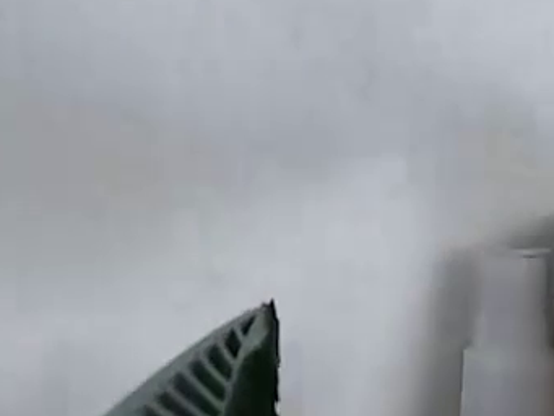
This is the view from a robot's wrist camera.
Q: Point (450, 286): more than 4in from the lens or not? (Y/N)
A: Y
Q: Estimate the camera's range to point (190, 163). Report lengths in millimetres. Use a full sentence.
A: From the lens, point (190, 163) is about 180mm away.
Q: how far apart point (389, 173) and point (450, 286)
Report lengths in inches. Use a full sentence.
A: The straight-line distance between point (389, 173) and point (450, 286) is 1.3in.
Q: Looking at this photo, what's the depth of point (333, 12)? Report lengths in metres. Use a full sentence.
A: Point (333, 12) sits 0.180m from the camera.
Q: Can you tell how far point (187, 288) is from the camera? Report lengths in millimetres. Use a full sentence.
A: From the viewpoint of this photo, point (187, 288) is 180mm away.
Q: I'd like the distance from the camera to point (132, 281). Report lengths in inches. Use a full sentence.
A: The distance between the lens and point (132, 281) is 7.1in.
